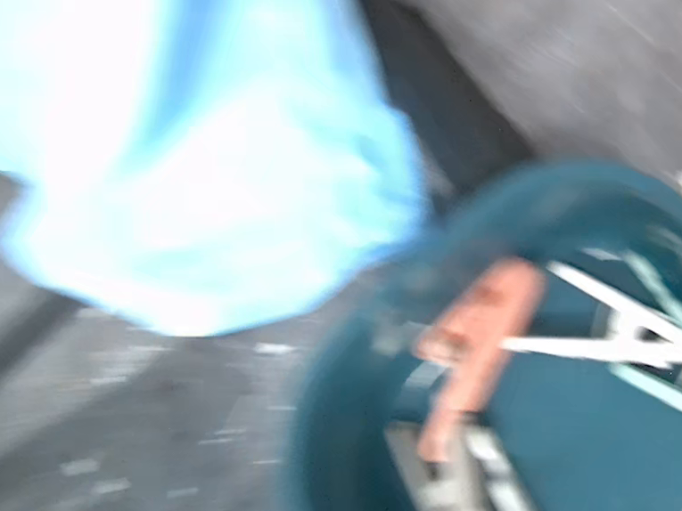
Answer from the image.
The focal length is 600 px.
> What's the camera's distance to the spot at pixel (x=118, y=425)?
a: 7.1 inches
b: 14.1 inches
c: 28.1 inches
b
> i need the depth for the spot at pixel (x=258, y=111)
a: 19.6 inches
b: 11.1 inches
b
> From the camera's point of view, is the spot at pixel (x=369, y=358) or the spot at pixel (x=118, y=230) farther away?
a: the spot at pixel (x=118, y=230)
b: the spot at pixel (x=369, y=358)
a
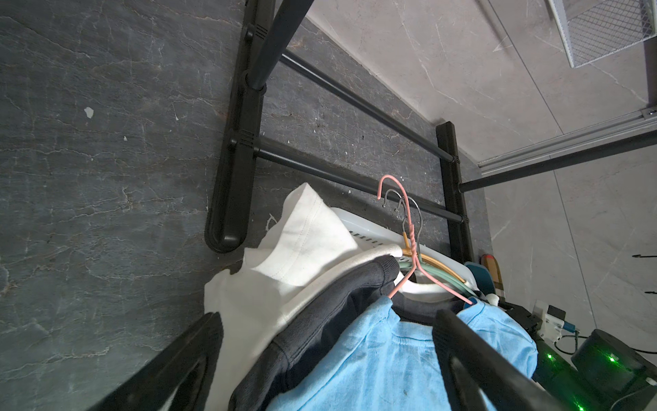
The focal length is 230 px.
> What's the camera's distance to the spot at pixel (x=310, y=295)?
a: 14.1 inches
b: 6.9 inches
b
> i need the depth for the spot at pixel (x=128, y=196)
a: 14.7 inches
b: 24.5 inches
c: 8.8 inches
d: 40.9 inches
c
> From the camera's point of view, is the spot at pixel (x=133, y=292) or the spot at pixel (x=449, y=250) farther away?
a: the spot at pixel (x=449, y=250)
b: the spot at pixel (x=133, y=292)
a
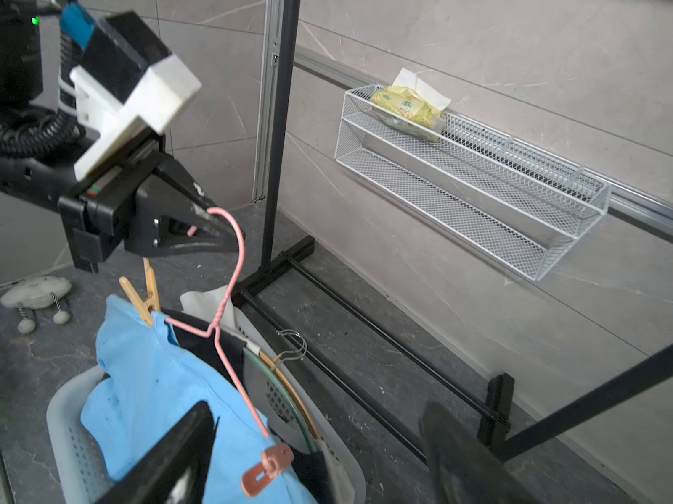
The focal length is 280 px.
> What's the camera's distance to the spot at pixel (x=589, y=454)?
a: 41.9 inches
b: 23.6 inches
b
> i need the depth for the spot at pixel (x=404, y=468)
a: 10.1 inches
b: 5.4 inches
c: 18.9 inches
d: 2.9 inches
c
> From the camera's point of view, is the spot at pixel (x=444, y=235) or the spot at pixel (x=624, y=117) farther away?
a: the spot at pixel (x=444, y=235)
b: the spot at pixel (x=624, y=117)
a
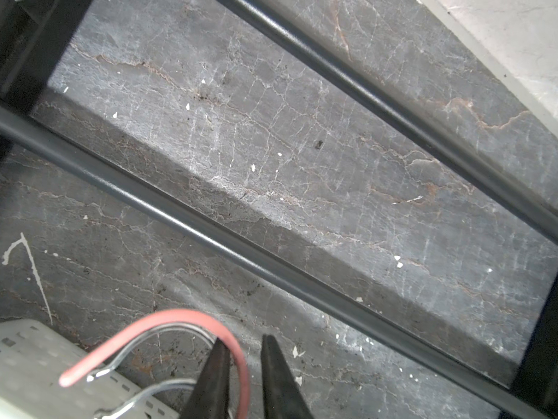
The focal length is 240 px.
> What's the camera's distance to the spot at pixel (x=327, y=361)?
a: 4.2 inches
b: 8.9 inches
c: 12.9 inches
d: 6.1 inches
b
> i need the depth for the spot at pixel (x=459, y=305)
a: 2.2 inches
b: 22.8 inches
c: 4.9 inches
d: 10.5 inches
d
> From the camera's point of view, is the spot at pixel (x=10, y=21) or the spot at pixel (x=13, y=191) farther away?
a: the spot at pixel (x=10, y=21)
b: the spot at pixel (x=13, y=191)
b
